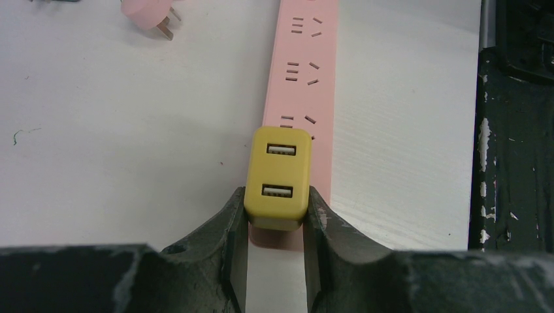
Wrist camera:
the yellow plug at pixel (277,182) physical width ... 2.5 cm.
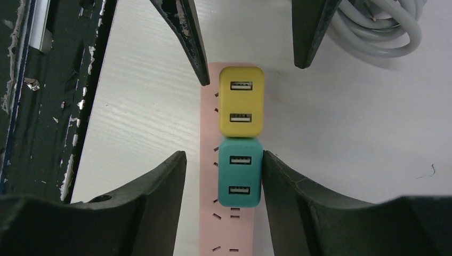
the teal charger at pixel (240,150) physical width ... 2.4 cm.
